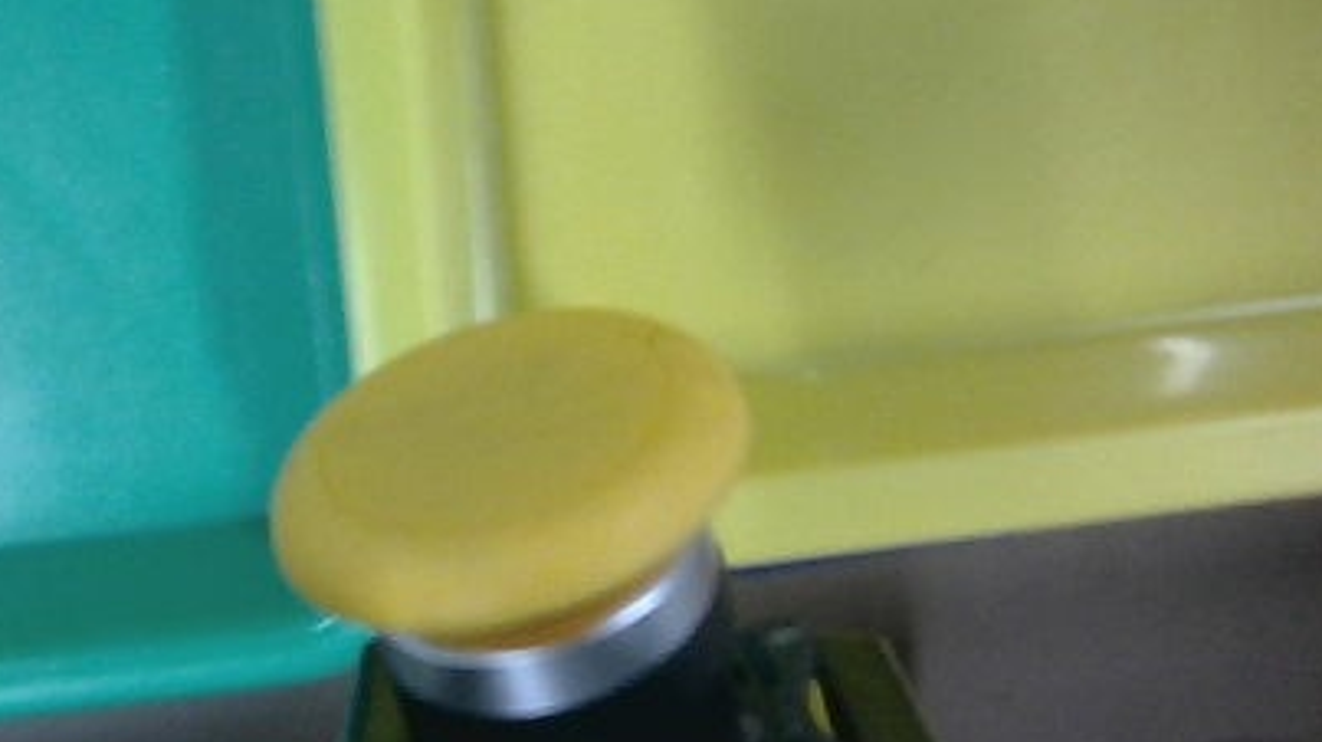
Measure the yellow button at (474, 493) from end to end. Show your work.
Physical size ~ 4.2 cm
Edge pixels: (287, 568), (738, 388)
Size in pixels = sqrt((738 - 287)**2 + (568 - 388)**2) = 486 px
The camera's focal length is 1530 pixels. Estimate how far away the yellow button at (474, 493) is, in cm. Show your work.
Depth = focal length * physical size / size in pixels = 1530 * 4.2 / 486 = 13.2 cm
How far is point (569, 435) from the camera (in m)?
0.133
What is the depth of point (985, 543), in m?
0.273
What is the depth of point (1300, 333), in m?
0.276
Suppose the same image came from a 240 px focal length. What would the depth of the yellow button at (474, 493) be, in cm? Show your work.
Depth = focal length * physical size / size in pixels = 240 * 4.2 / 486 = 2.1 cm
